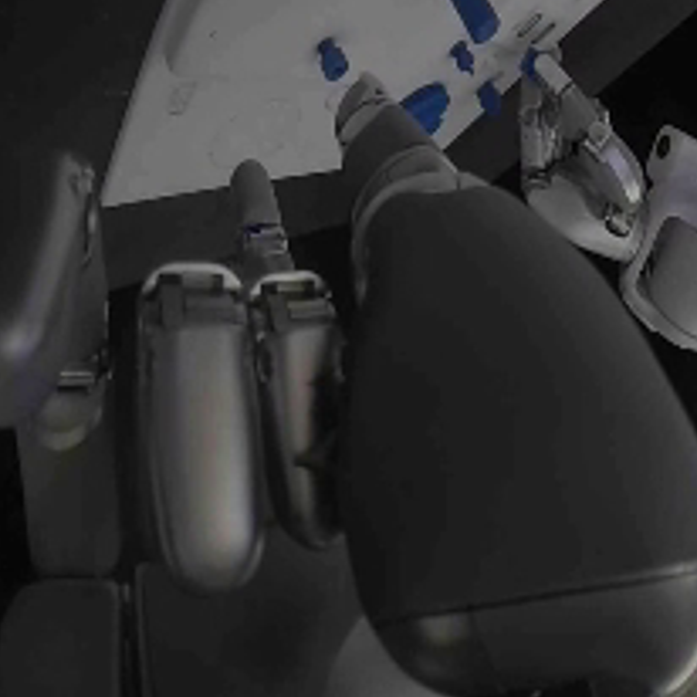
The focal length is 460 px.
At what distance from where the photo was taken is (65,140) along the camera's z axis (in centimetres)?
18.5

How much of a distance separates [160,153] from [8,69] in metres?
0.10

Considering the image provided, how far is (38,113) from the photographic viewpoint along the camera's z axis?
0.16 metres

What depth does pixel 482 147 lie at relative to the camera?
57.0cm

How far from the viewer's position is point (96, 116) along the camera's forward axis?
0.617 ft

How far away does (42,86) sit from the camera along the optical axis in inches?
6.02

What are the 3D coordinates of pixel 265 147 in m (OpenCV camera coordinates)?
(-0.057, -0.107, 0.288)

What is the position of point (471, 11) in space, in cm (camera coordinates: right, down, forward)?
(5.8, -12.5, 18.2)

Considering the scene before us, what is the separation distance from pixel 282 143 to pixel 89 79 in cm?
15.0

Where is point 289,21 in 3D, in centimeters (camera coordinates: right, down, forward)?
(-2.7, -11.2, 17.3)

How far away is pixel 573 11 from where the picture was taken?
1.053ft

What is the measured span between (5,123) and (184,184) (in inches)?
4.98

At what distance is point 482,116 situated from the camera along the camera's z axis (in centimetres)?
47.2

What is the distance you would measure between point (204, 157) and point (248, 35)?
0.339ft

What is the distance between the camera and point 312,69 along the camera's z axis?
0.705ft

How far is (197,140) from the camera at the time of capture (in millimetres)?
241
